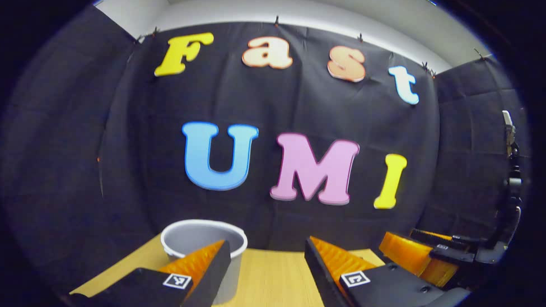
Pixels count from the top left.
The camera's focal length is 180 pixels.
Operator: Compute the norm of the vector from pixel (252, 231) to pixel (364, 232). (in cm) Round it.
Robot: 39 centimeters
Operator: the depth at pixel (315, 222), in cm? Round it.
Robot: 51 centimeters
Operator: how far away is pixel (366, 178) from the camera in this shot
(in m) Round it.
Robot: 0.51 meters
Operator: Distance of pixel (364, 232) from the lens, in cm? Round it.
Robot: 51 centimeters
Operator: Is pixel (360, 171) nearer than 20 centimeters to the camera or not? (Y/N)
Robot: N
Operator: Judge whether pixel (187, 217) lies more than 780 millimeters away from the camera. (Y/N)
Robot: N
